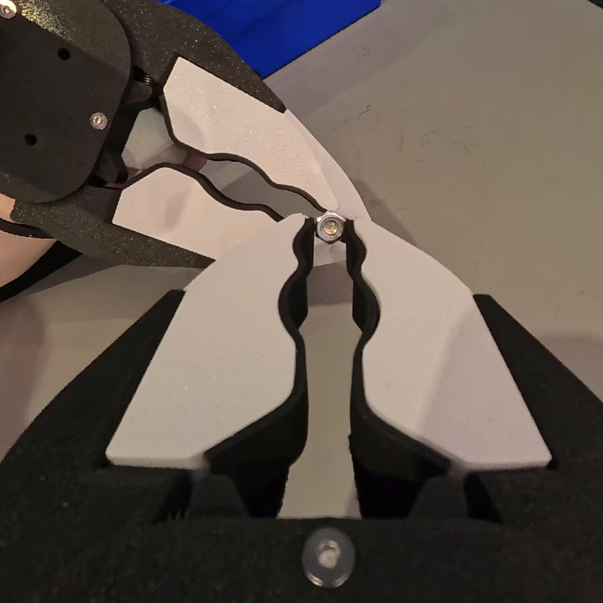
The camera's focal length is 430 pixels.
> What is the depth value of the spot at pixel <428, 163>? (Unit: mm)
282
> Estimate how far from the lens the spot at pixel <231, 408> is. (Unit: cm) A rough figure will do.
7
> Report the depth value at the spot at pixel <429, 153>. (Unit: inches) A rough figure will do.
11
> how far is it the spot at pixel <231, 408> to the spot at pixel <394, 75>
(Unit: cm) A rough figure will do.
33
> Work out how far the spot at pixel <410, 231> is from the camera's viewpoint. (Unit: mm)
270
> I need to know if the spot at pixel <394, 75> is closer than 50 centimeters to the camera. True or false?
True.
